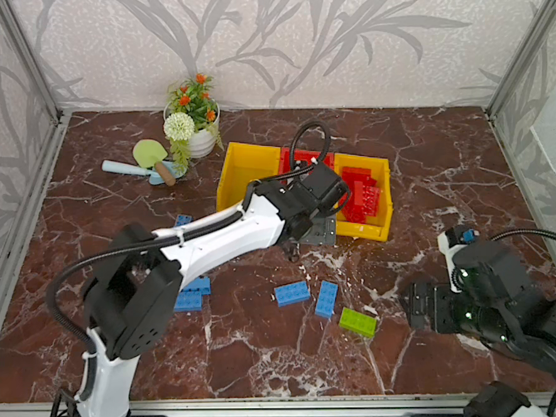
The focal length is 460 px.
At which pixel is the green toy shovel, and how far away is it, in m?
(147, 154), 1.136 m
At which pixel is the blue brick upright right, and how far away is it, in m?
(324, 307), 0.881 m
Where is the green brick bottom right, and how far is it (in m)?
(352, 319), 0.866 m
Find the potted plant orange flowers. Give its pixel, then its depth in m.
(191, 120), 1.011 m
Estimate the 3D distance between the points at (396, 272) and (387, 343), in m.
0.146
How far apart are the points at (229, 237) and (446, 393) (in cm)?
54.0
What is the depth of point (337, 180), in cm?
70.6
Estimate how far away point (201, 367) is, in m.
0.827
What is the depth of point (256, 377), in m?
0.818
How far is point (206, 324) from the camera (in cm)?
87.3
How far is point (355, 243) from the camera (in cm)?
98.6
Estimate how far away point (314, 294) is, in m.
0.911
